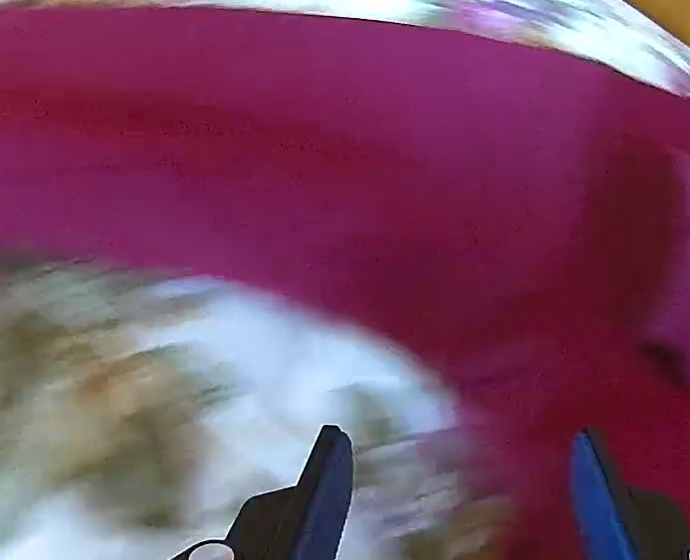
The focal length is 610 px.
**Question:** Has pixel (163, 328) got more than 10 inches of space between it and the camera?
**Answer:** no

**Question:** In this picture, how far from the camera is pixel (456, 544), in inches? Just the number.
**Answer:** 5.2

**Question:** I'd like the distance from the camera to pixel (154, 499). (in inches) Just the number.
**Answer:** 4.8

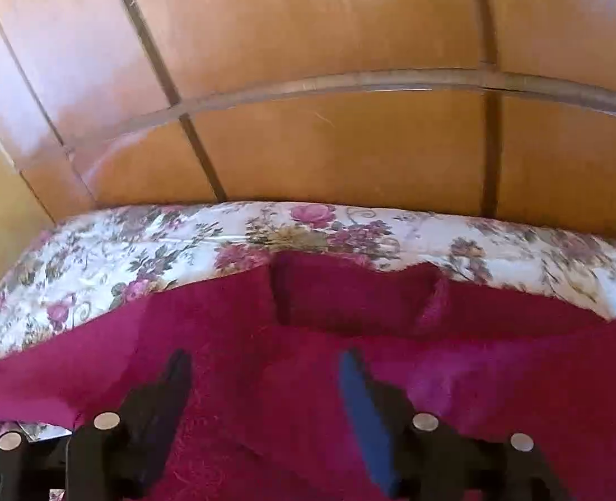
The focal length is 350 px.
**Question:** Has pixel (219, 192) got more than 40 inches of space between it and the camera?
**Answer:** no

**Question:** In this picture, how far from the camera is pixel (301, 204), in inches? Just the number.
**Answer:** 17.1

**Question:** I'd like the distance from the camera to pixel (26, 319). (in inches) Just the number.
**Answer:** 15.7

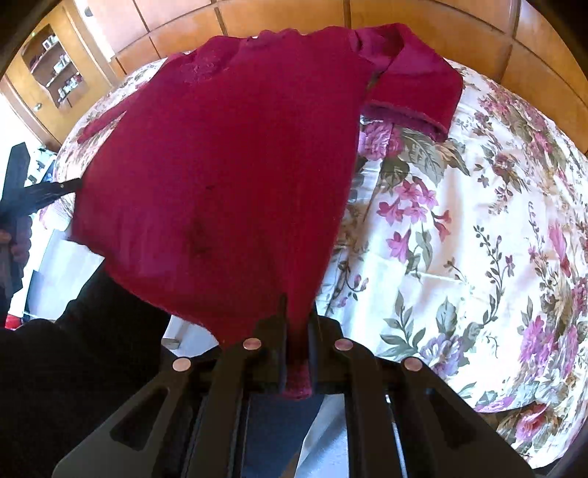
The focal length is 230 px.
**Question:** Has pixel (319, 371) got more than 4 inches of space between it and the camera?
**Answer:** no

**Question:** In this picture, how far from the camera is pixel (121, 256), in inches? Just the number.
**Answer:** 6.9

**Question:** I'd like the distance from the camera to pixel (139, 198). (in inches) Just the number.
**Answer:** 7.5

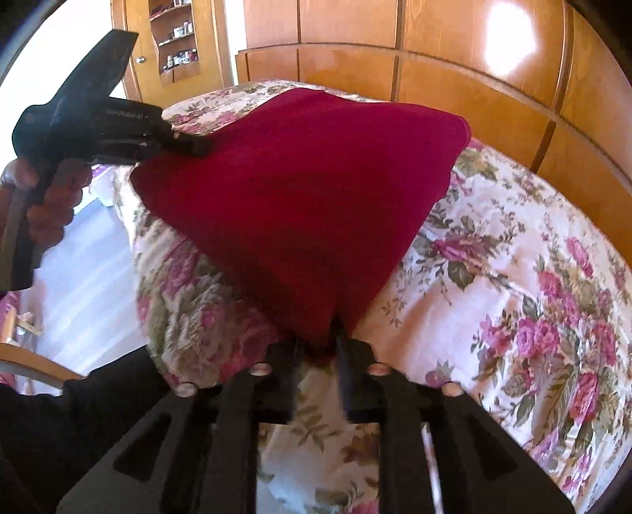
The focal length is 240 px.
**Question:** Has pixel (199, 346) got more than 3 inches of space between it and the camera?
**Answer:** yes

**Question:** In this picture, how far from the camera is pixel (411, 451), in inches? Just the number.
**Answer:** 1.6

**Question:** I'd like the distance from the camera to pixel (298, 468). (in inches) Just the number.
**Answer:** 3.6

